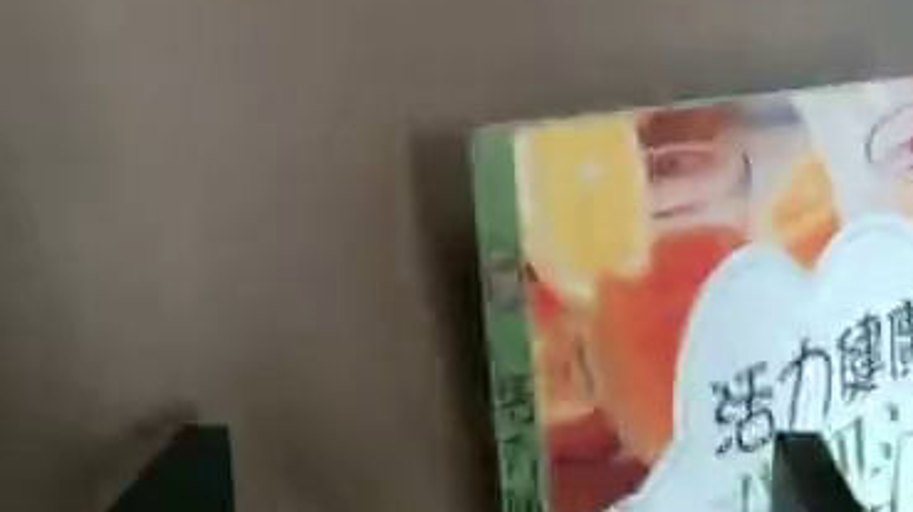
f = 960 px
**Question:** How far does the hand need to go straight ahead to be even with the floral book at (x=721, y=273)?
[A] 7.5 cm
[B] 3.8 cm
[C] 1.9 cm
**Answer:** [B]

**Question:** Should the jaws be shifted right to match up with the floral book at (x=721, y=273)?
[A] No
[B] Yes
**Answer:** [B]

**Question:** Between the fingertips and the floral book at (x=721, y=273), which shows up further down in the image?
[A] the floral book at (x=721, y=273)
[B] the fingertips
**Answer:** [B]

